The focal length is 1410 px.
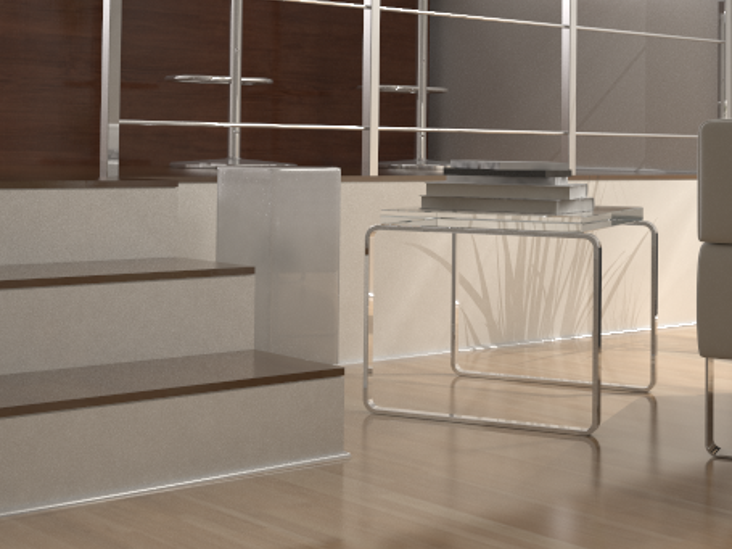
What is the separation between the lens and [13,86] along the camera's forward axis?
4.17m

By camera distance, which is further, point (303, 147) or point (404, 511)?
point (303, 147)

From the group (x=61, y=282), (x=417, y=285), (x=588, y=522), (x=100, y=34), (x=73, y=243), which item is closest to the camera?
(x=588, y=522)

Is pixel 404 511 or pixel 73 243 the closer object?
pixel 404 511

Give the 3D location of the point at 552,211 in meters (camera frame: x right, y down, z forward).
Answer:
(0.35, -0.12, 2.72)

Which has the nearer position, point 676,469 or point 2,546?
point 2,546

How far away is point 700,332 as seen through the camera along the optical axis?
2.37m

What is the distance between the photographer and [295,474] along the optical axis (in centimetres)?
231

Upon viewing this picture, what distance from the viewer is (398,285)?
3540mm

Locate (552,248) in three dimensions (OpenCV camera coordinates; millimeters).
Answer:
(509, -76, 3925)

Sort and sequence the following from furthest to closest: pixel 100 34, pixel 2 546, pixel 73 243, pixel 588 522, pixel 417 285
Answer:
pixel 100 34
pixel 417 285
pixel 73 243
pixel 588 522
pixel 2 546

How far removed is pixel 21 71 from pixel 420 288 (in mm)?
1468

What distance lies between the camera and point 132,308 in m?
2.42

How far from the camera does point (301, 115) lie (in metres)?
4.94

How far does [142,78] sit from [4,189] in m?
2.02

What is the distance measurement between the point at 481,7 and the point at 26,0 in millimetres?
1819

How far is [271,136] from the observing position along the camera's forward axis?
4.86m

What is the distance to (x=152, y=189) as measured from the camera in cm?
272

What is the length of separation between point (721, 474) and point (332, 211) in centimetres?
97

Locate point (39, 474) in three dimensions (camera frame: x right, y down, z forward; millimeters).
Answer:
(-468, 283, 2041)

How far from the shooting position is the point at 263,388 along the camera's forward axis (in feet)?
7.57

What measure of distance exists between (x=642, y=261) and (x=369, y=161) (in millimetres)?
1109

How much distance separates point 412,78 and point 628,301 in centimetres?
150
